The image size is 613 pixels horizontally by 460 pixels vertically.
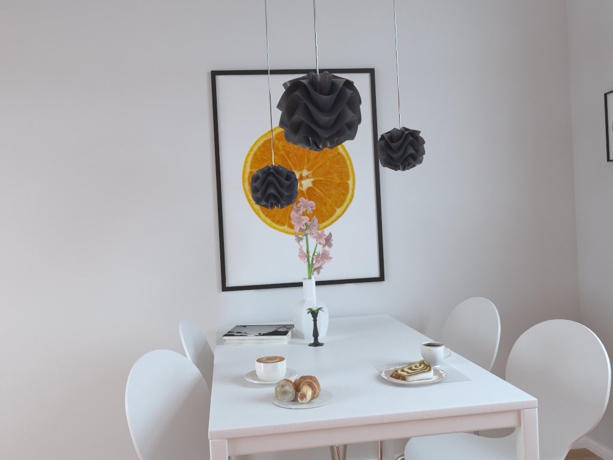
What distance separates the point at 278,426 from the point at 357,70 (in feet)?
6.08

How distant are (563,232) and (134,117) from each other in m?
2.23

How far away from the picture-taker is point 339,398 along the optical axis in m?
1.43

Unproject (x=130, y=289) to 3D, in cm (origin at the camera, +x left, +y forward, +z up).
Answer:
(75, 249, -31)

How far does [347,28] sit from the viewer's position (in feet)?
8.59

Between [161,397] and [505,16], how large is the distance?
2.44 m

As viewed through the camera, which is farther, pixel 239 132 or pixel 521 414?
pixel 239 132

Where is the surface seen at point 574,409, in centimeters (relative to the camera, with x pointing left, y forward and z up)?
(-90, 168, -59)

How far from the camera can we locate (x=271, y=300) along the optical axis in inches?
101

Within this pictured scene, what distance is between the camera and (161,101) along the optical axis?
98.7 inches

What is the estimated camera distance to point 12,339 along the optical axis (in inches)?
95.6

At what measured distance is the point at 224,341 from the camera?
6.99 feet

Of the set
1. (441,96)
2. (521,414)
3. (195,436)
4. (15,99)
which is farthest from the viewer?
(441,96)

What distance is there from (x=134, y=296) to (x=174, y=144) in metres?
0.74

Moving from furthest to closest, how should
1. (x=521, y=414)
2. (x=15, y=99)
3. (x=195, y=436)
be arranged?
(x=15, y=99) → (x=195, y=436) → (x=521, y=414)

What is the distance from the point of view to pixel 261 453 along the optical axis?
8.43 ft

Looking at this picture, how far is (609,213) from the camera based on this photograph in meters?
2.52

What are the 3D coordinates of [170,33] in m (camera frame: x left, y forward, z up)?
(0.57, 2.51, 0.90)

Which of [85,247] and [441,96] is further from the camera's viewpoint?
[441,96]

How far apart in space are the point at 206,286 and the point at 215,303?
0.09m

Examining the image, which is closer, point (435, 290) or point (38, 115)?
point (38, 115)

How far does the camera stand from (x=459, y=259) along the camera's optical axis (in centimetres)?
269

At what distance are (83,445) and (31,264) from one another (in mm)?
874
